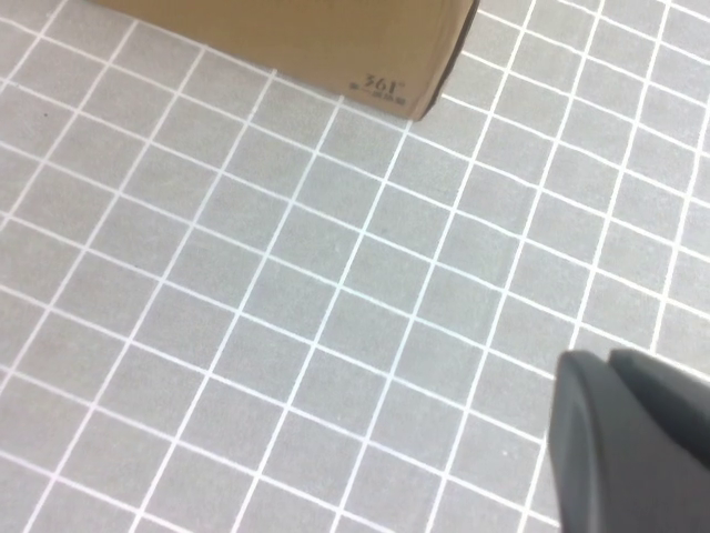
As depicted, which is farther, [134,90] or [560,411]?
[134,90]

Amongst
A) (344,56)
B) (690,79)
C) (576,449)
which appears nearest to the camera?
(576,449)

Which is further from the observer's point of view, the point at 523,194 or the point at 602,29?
the point at 602,29

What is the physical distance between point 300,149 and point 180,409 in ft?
0.58

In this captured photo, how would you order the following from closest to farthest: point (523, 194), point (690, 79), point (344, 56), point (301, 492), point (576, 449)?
point (576, 449) → point (301, 492) → point (344, 56) → point (523, 194) → point (690, 79)

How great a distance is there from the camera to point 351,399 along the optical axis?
0.38 m

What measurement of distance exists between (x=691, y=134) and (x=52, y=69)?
1.417ft

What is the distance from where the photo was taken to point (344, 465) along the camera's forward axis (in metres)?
0.37

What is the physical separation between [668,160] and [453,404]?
23.6 cm

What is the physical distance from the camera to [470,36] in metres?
0.48

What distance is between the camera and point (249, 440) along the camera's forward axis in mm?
364

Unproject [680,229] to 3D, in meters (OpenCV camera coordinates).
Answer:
(0.222, -0.030, 0.447)

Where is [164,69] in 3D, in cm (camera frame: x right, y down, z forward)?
(-11.7, -13.3, 43.4)

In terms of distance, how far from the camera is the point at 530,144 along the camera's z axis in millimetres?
455

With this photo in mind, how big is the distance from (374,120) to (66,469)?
27.7cm

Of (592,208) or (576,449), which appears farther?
(592,208)

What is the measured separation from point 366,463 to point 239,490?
0.230 feet

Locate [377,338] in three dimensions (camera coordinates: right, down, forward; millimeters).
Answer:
(19, 38, 394)

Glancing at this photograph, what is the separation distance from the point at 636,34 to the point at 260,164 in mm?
301

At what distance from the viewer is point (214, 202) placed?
409 mm

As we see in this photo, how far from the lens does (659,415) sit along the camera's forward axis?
82 millimetres

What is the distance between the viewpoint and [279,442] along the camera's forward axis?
36.6 centimetres

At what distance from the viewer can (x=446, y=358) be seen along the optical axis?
39.5 centimetres
